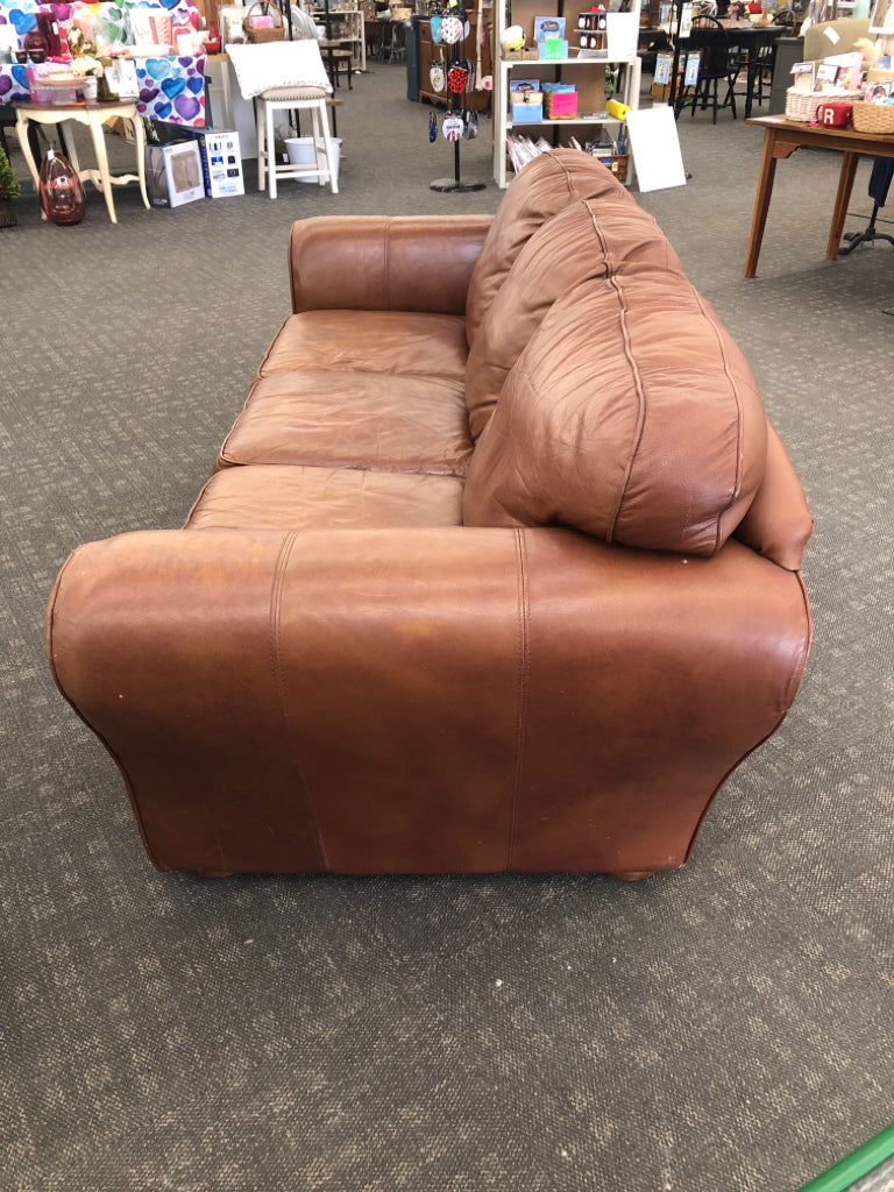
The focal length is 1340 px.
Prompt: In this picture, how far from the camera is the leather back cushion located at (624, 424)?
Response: 1.76 m

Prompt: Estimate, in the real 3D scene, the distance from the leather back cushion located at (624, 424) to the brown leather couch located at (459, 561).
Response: 0.29 m

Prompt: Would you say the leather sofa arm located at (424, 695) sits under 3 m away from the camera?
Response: Yep

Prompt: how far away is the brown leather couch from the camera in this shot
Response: 1.83 m

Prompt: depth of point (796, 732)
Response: 2.57 m

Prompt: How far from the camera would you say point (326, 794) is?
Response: 2.02 m

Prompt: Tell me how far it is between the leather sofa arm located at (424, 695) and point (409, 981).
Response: 0.53 m

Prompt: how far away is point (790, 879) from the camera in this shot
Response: 2.26 m

